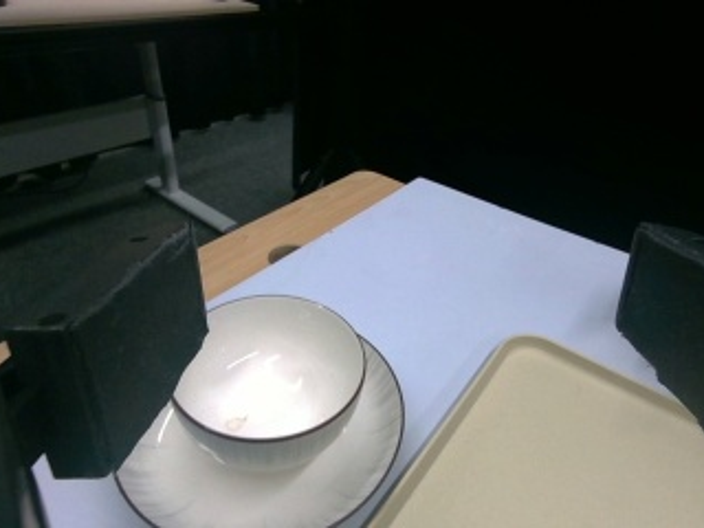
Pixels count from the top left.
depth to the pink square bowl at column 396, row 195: pink square bowl not visible
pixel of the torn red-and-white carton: no torn red-and-white carton in view
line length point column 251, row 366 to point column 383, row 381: 9 centimeters
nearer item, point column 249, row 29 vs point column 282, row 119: point column 249, row 29
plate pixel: column 355, row 463
